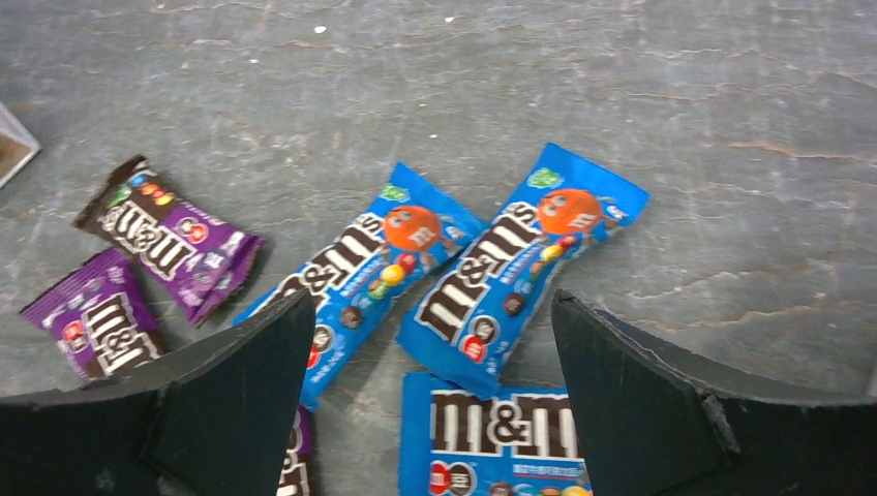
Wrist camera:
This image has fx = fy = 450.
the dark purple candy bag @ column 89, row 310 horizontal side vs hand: Left.
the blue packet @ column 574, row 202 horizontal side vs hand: Right.
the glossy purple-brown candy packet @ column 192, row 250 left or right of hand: Left.
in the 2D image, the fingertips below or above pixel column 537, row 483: Above.
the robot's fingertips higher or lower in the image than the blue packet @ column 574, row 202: Lower.
